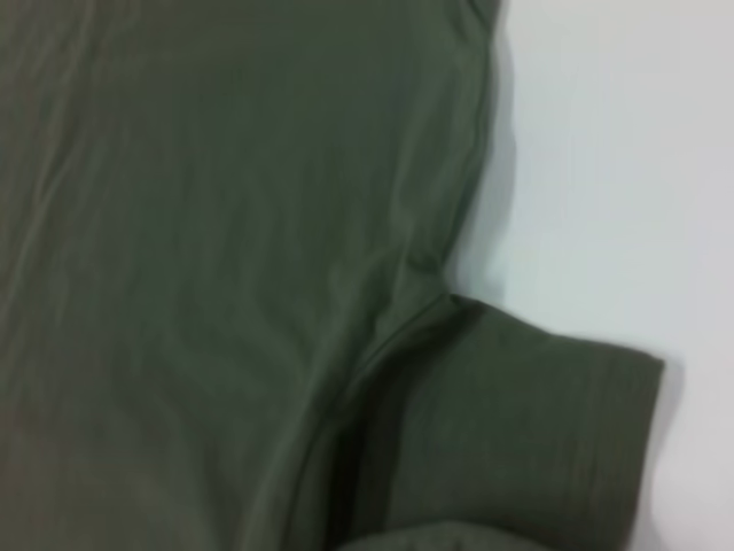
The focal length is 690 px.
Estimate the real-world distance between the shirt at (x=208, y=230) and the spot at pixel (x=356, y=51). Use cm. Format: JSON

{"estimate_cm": 11}

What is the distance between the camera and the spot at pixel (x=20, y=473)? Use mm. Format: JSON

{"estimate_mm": 314}

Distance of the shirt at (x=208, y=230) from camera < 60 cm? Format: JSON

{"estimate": true}

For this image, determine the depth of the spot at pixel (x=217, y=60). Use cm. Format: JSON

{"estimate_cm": 38}

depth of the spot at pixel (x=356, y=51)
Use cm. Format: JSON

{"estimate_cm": 34}

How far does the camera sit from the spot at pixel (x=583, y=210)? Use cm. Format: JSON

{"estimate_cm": 25}

